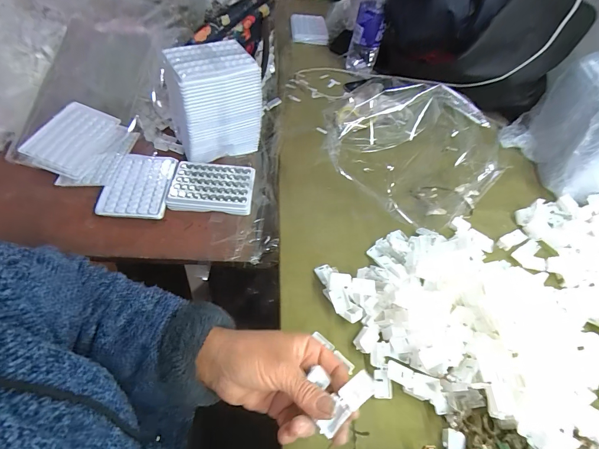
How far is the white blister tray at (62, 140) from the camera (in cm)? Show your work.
Endpoints: (44, 169), (107, 113)
Real span: about 14.1 cm
Span in pixels = sqrt((107 - 44)^2 + (169 - 113)^2) = 84 px
Focal length: about 330 px
Depth = focal length * real span / span in pixels = 330 * 14.1 / 84 = 55.4 cm
